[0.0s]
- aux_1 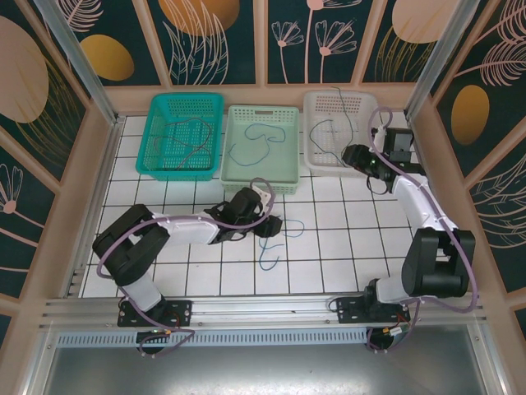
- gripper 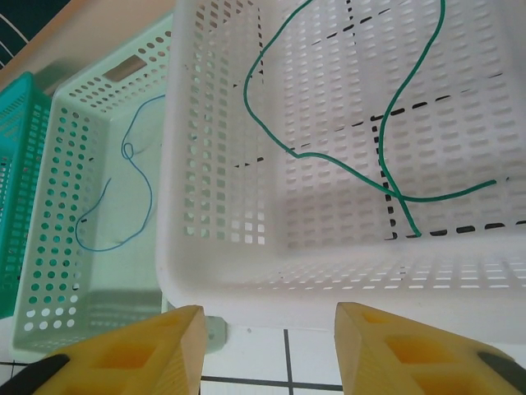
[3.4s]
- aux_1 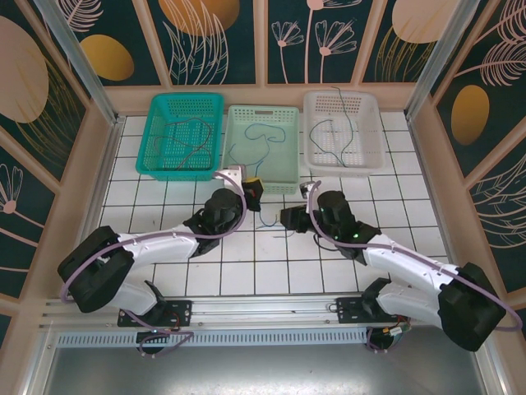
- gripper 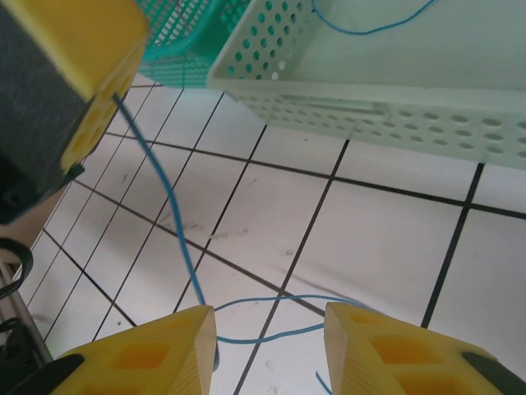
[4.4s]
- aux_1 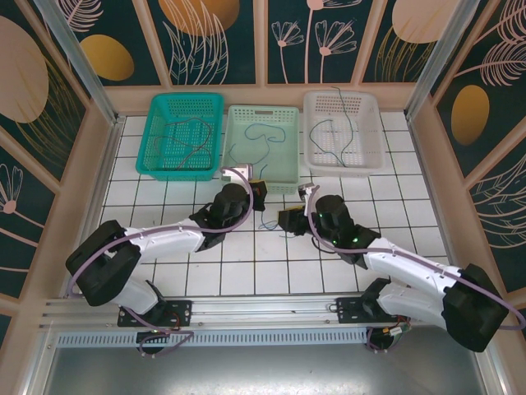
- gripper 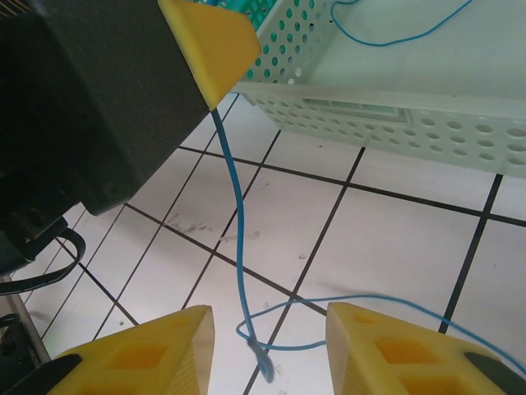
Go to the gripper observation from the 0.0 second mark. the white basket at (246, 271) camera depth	236 mm.
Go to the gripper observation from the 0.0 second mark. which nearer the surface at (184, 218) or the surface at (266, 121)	The surface at (184, 218).
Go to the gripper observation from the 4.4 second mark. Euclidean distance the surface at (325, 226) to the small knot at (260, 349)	106 mm.
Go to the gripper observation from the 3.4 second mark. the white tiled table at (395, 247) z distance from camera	216 mm.
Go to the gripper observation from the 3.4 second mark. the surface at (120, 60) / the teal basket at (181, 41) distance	210 mm.
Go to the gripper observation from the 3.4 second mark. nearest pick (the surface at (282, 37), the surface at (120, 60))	The surface at (120, 60).
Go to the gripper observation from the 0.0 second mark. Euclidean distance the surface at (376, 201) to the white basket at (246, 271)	111 mm.
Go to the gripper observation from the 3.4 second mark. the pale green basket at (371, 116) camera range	209 mm.
